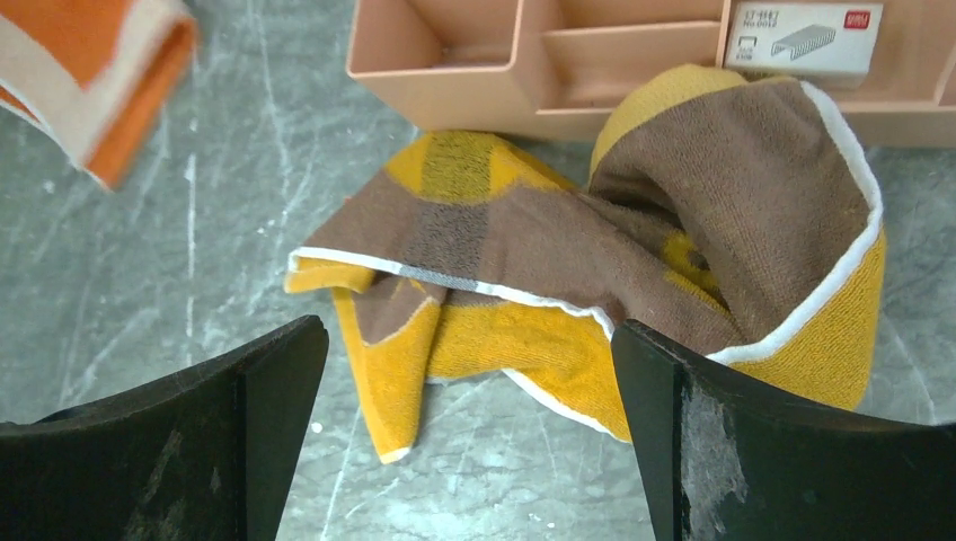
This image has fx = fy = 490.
- Distance from the jaw tips to the towel near (486,265) along the approach axis? A rough figure will do. Tell me briefly.
- Something like 96 millimetres.
- What's the horizontal offset of the towel near (486,265) from the tool tip in this view? A rough figure will do. Tell me briefly.
- Roughly 5 millimetres right.
